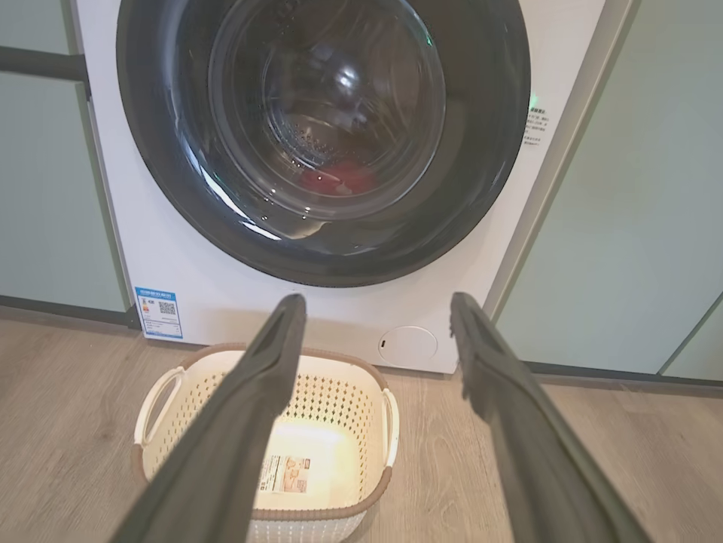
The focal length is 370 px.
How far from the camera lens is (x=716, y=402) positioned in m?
0.811

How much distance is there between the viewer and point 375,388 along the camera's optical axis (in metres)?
0.554

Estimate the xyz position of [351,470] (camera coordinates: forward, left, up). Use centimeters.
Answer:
(56.8, 1.5, -30.3)

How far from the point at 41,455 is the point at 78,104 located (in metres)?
0.500

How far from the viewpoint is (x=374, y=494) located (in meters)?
0.407

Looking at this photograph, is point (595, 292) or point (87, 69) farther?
point (595, 292)

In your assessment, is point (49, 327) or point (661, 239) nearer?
point (661, 239)

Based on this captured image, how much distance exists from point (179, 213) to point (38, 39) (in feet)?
0.845

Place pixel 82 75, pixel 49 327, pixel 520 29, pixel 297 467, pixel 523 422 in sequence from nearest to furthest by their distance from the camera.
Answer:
pixel 523 422 → pixel 520 29 → pixel 82 75 → pixel 297 467 → pixel 49 327

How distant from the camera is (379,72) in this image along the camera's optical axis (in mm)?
451

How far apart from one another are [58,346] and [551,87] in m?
0.935

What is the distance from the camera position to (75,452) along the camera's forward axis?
0.563 m

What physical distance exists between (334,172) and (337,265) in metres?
0.134

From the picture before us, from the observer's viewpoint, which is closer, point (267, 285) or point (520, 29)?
point (520, 29)

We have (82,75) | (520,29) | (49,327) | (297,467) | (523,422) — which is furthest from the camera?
(49,327)

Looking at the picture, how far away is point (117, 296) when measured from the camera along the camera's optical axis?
0.665 meters

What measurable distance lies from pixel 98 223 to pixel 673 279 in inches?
37.71

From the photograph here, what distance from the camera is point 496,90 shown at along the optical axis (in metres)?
0.421

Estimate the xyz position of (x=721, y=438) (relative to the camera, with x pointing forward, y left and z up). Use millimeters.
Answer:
(720, -778, -364)

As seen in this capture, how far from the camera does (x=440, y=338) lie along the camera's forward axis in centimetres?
68.3

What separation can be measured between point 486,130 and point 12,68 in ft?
1.960

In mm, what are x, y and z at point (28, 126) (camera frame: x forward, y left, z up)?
(501, 447, 195)

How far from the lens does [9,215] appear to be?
0.581m
